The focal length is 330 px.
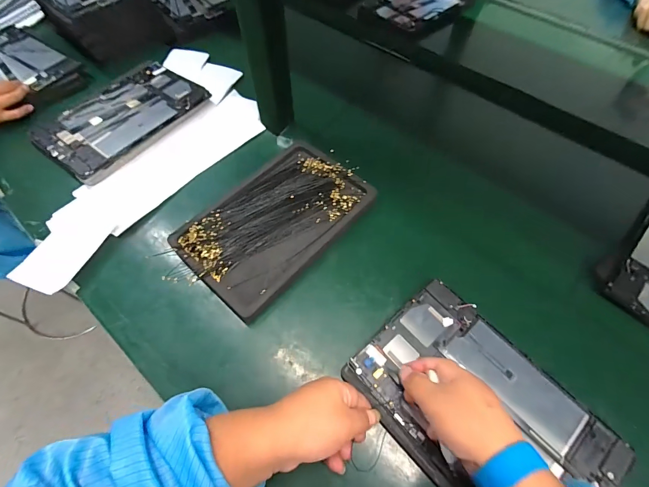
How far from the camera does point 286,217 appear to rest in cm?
44.1

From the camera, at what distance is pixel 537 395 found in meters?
0.333

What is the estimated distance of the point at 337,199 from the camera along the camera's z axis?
1.495 ft

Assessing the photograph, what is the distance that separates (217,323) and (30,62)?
610 mm

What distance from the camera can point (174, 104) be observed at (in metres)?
0.534

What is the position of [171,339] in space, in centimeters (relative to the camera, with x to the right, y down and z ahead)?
(-17.6, 11.1, 37.4)

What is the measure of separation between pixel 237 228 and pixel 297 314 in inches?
5.39

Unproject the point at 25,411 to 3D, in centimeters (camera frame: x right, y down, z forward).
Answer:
(-96.8, 54.3, 105.5)

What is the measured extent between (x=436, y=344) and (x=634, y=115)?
52.19 inches

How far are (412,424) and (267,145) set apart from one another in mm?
430

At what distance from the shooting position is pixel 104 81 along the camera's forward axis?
57.8cm

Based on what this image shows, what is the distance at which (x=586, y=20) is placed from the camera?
878 mm

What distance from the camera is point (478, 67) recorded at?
92.2 cm

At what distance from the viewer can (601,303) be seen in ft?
1.302

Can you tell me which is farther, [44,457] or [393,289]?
[393,289]

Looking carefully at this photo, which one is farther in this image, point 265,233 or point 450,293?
point 265,233

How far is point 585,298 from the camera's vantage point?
0.402 metres

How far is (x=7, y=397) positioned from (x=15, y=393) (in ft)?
0.071

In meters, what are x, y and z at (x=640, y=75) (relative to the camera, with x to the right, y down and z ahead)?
(1.026, -0.544, 1.057)

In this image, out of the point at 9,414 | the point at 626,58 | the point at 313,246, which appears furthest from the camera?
the point at 9,414

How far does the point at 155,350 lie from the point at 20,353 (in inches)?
45.15

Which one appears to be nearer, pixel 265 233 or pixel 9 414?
pixel 265 233

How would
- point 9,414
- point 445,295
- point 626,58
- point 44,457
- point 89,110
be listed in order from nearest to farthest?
point 44,457, point 445,295, point 89,110, point 626,58, point 9,414
